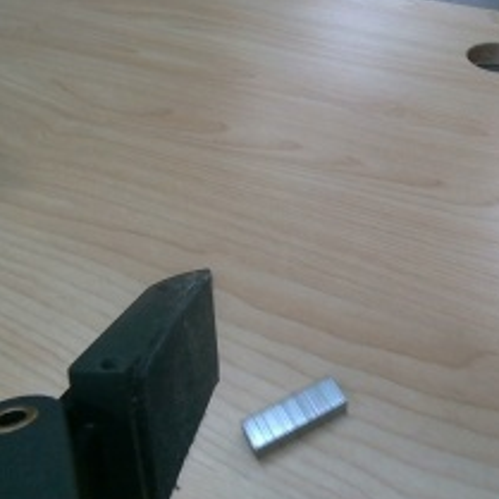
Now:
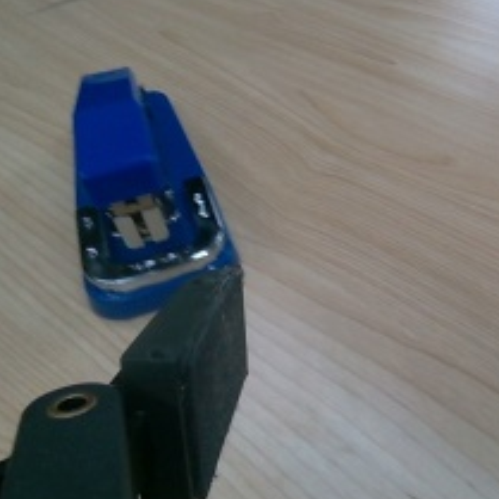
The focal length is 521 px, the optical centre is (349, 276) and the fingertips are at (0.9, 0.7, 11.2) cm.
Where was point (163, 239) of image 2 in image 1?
out of view
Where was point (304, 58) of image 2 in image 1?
[60, 56]
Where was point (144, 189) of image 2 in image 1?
out of view
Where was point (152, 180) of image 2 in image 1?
out of view
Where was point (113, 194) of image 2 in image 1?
out of view
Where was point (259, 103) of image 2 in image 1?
[15, 92]
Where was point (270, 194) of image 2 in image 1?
[19, 152]
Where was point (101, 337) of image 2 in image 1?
out of view
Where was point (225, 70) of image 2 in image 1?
out of view
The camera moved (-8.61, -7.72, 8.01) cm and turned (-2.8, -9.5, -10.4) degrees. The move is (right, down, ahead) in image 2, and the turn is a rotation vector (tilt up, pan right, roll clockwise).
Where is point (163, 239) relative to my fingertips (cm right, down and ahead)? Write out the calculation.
In image 1: out of view, so can't triangulate
Depth ≈ 18.5 cm
Right of the camera = (x - centre x) * depth / focal length = (163 - 349) * 18.5 / 521 = -6.6 cm
Down from the camera = (y - centre y) * depth / focal length = (239 - 276) * 18.5 / 521 = -1.3 cm
From the fingertips = (right, down, depth) - fingertips = (-6.6, -1.3, 18.5) - (0.9, 0.7, 11.2) = (-7.5, -2.0, 7.3) cm
If I closed now, would that point be between the fingertips? no
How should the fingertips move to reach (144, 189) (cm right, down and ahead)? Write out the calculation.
In image 1: out of view, so can't triangulate
Depth ≈ 16.6 cm
Right of the camera = (x - centre x) * depth / focal length = (144 - 349) * 16.6 / 521 = -6.5 cm
Down from the camera = (y - centre y) * depth / focal length = (189 - 276) * 16.6 / 521 = -2.8 cm
From the fingertips = (right, down, depth) - fingertips = (-6.5, -2.8, 16.6) - (0.9, 0.7, 11.2) = (-7.4, -3.5, 5.4) cm
If I closed now, would that point be between the fingertips? no
